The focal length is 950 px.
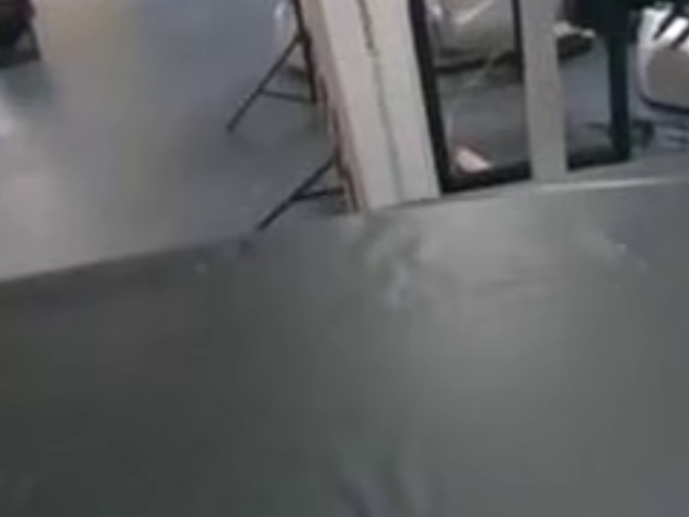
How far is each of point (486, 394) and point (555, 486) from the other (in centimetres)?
8.1

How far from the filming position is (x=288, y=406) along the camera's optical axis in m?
0.512

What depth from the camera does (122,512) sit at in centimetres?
46.1

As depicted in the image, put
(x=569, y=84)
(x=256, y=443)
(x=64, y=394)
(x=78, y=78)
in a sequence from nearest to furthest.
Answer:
(x=256, y=443)
(x=64, y=394)
(x=569, y=84)
(x=78, y=78)

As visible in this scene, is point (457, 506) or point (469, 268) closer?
point (457, 506)

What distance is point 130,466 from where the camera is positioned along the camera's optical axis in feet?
1.617

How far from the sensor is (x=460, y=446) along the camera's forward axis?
452 millimetres

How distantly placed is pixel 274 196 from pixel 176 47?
2133 mm

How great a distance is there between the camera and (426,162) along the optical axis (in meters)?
1.438

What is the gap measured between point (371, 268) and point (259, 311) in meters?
0.080

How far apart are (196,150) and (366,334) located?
299.3cm

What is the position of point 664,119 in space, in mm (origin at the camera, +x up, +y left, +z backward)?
(430, -990, -2882)

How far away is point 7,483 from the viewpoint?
499mm

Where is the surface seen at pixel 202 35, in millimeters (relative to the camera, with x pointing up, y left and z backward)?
(1074, 675, -4931)

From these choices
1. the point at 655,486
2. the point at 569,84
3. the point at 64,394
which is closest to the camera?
the point at 655,486

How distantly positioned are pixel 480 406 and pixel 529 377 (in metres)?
0.033

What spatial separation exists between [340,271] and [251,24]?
4.541 meters

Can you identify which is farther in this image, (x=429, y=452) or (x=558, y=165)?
(x=558, y=165)

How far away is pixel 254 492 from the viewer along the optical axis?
454 mm

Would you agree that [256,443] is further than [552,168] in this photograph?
No

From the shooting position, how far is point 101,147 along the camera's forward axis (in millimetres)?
3709

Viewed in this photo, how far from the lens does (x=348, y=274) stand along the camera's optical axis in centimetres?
62.9

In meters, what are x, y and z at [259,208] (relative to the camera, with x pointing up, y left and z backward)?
(0.141, 0.241, -2.897)
